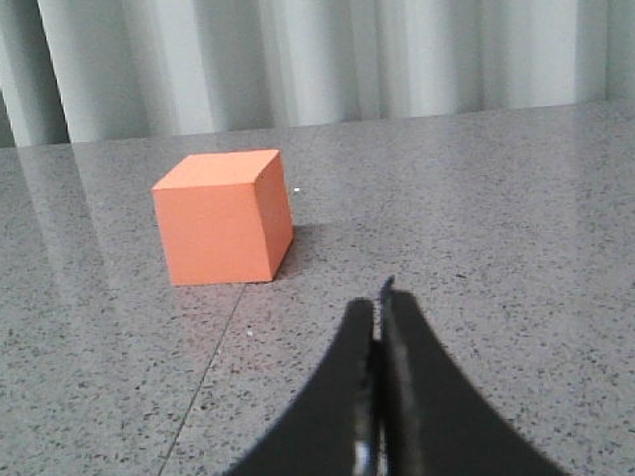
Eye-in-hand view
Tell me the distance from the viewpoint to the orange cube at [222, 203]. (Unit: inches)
14.6 inches or so.
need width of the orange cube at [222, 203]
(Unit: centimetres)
Looks like 8.2 centimetres.
